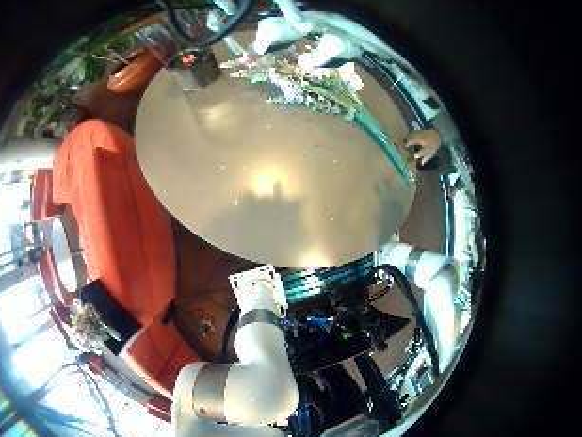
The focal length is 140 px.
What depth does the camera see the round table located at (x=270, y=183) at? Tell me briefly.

Looks like 29.7 cm.

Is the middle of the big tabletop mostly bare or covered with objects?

mostly bare

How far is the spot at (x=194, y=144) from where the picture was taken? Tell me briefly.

I'd estimate 25.4 cm.

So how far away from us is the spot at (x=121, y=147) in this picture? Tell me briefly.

Approximately 37.4 cm.

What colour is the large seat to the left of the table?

orange-red

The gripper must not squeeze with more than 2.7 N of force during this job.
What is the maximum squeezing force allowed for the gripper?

The gripper may squeeze with at most 2.7 N.

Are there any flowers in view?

Yes, there are pale flowers near the top of the view.

